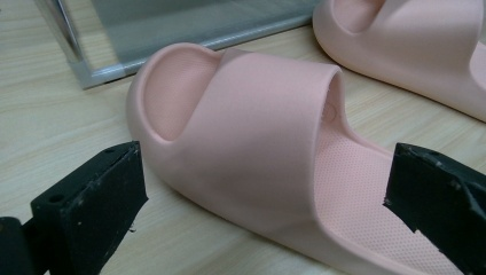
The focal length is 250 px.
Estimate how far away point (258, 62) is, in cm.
14.4
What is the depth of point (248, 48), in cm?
25.7
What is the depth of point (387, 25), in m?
0.22
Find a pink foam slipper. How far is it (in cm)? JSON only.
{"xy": [252, 146], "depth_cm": 13.1}
